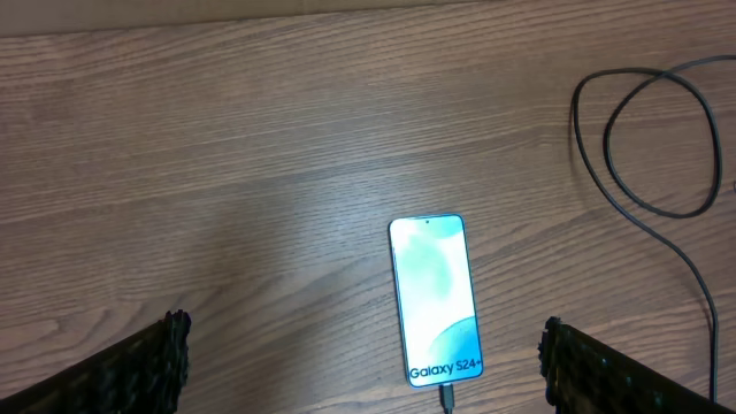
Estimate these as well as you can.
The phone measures 7.4 cm across.
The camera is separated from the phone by 35.3 cm.
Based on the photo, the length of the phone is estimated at 15.7 cm.
